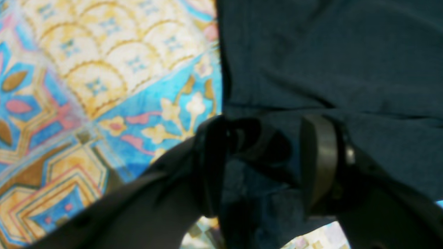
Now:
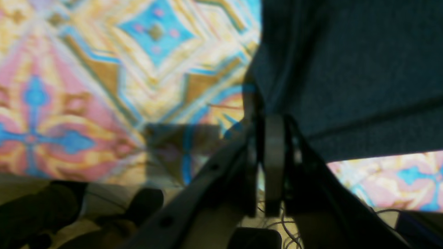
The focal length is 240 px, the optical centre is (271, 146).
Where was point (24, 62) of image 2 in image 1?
out of view
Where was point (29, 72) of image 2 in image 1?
out of view
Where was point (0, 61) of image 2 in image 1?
out of view
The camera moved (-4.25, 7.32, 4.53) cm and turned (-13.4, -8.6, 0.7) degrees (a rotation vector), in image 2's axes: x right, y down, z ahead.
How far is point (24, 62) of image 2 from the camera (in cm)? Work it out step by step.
In image 1: out of view, so can't triangulate
Depth by eye ~ 12.6 cm
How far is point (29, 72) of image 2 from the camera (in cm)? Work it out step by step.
In image 1: out of view, so can't triangulate
Depth by eye ~ 12.7 cm
